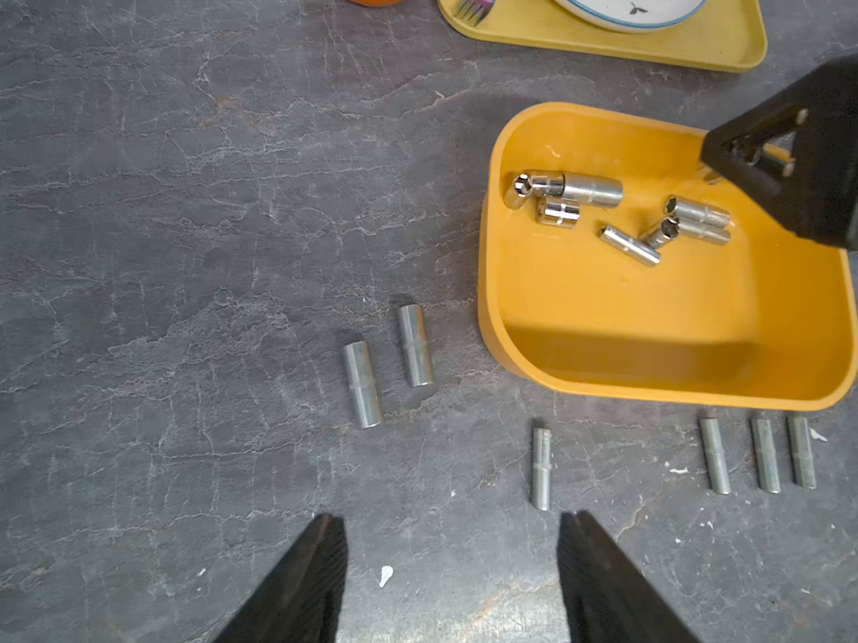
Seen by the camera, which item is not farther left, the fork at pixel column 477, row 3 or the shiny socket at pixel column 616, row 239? The shiny socket.
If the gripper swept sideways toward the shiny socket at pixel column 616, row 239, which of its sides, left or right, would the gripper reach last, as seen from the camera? Right.
